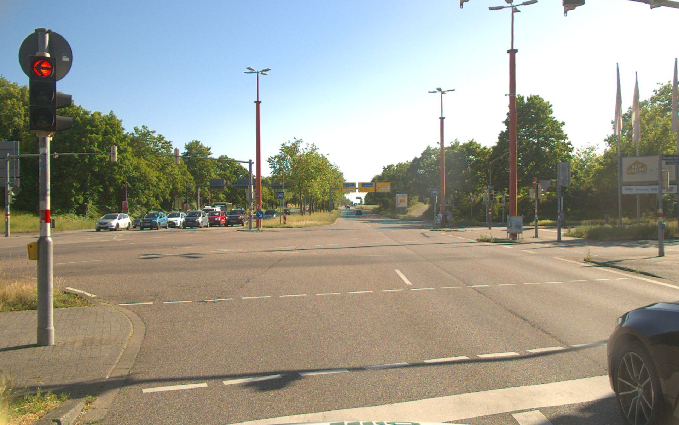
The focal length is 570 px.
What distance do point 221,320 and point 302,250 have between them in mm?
13730

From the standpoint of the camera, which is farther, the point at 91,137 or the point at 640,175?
the point at 91,137

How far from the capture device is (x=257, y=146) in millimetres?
47836

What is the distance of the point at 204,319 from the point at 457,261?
1094 centimetres

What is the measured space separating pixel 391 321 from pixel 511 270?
8.19 m

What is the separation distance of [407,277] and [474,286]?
6.49 feet

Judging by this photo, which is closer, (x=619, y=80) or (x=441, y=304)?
(x=441, y=304)

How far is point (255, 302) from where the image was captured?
9.98 m

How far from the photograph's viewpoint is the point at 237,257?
62.0 feet

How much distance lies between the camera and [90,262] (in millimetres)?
17147

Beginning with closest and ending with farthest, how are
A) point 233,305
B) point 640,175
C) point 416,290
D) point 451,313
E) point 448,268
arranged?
point 451,313
point 233,305
point 416,290
point 448,268
point 640,175

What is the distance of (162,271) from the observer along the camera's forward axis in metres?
14.8

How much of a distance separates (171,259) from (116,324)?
10242 millimetres

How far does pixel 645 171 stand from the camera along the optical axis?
114 feet

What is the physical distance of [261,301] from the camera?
396 inches

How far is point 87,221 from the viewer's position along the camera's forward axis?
6614cm

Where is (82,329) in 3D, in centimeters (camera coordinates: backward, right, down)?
(-759, -349, 153)

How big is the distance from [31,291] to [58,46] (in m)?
4.53

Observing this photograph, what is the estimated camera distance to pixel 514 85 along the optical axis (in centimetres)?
3204

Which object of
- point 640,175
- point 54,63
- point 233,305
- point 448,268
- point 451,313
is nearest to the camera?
point 54,63

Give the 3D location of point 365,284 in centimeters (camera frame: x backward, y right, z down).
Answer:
(-1219, 43, 153)

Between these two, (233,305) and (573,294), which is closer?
(233,305)

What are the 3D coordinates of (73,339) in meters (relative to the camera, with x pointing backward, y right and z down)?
(-7.00, -3.32, 1.52)
